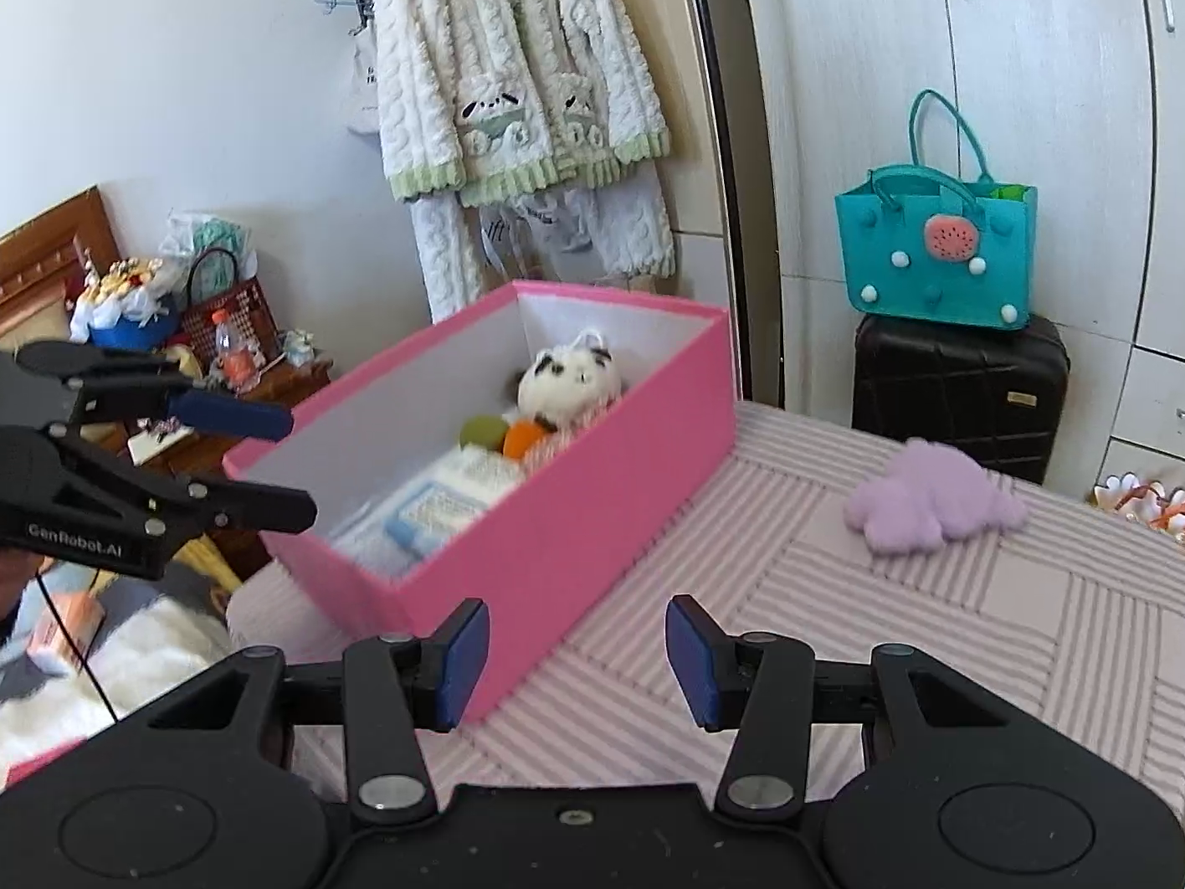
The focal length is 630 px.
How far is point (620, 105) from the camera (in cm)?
108.0
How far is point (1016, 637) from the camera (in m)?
0.274
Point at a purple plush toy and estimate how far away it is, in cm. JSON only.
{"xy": [933, 498], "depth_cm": 33.2}
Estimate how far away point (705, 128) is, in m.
1.160
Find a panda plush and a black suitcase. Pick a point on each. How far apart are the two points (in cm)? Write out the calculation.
Panda plush: at (571, 381), depth ≈ 44.4 cm
Black suitcase: at (984, 393), depth ≈ 78.3 cm
Offset in the image plane ≈ 61.9 cm
Depth offset = 78.3 - 44.4 = 33.9 cm
Straight-line distance = √(offset in the image plane² + depth offset²) = √(61.9² + 33.9²) = 70.6 cm
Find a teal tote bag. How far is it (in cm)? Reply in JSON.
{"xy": [938, 249], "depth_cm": 74.1}
